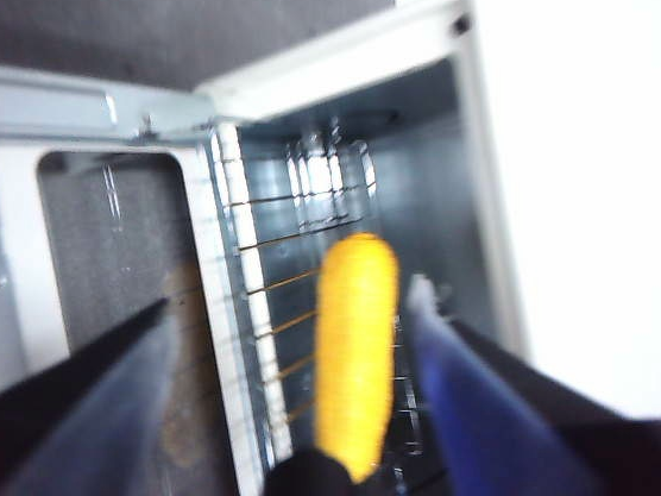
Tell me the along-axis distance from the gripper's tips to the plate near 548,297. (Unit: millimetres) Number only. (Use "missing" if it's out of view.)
missing
